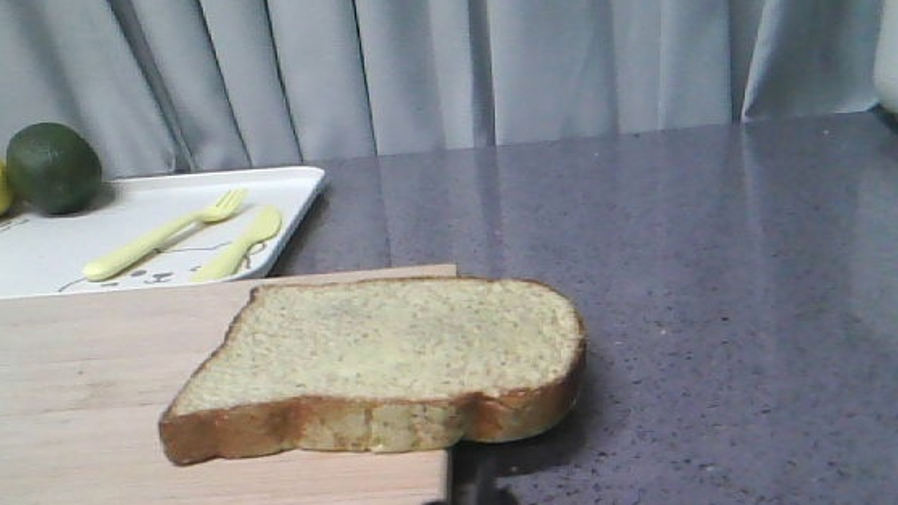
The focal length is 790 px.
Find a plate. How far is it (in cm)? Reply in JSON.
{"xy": [29, 254], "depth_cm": 54.8}
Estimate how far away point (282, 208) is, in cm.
59.2
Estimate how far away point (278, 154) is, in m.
0.757
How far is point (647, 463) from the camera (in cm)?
27.1
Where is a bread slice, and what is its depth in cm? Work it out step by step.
Pixel: (416, 363)
Opposite edges: (190, 376), (585, 353)
Span in the image = sqrt((585 - 190)^2 + (376 - 353)^2) = 396 px
Actual span ≈ 14.1 cm
Depth = focal length * actual span / span in the image = 790 * 14.1 / 396 = 28.1 cm
